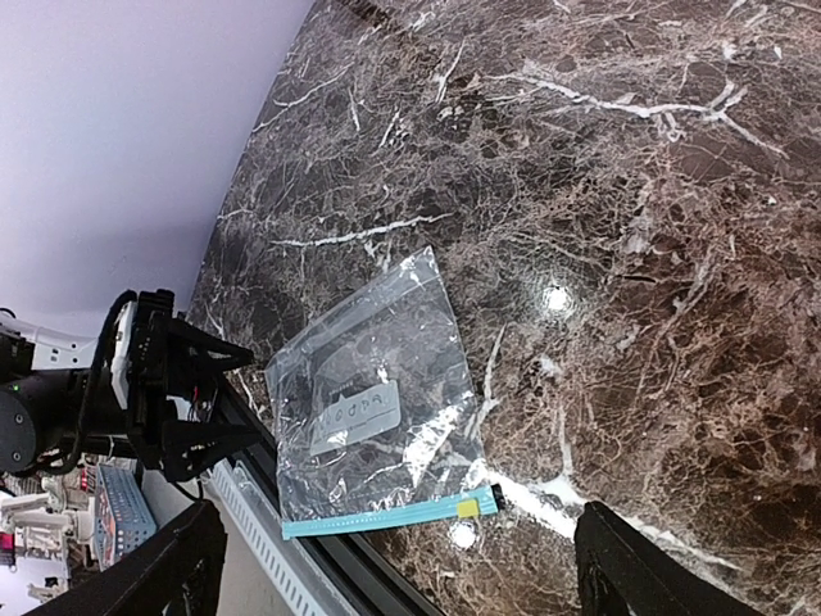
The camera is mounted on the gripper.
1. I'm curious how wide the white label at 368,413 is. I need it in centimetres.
3.5
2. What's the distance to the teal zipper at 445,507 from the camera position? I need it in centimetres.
24.9
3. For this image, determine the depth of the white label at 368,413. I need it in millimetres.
317
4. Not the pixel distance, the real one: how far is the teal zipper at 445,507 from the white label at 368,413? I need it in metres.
0.096
